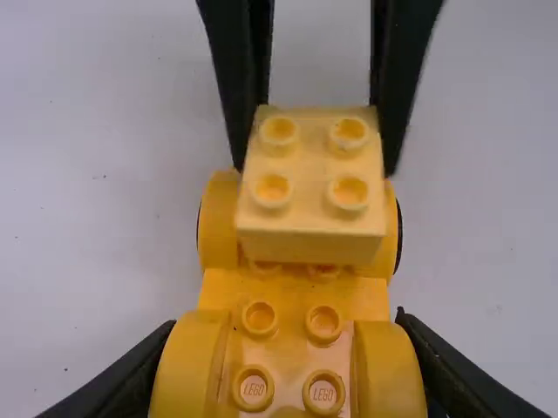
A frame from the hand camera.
Operator: Is the pale yellow block seen at x=310, y=209 less than 0.019 m from where the fingers end? True or false?
Robot: False
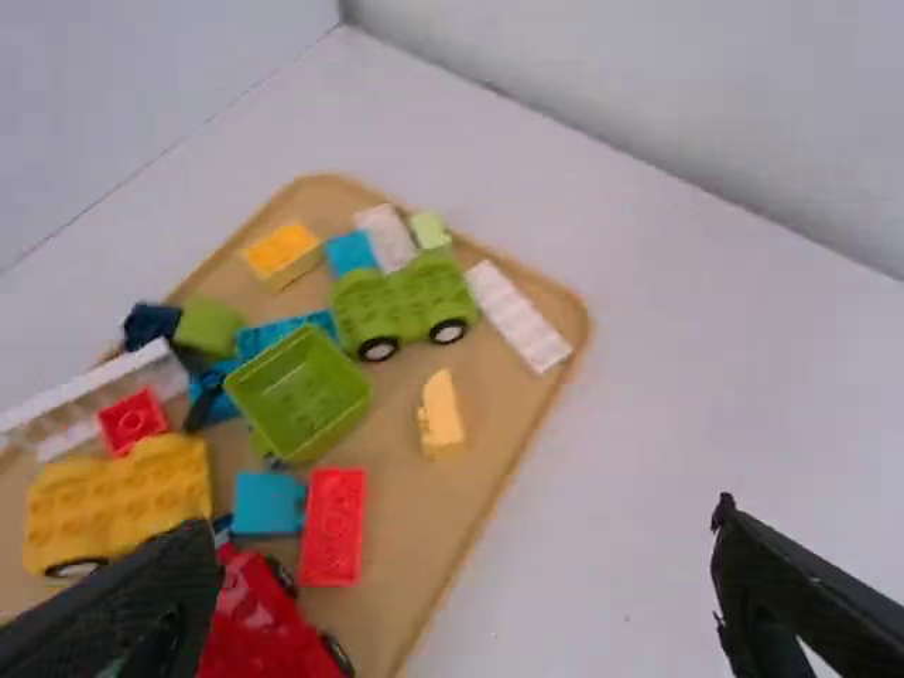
Operator: Is the blue block seen at x=270, y=502 less than 0.4 m from where the fingers end? True or false?
Robot: True
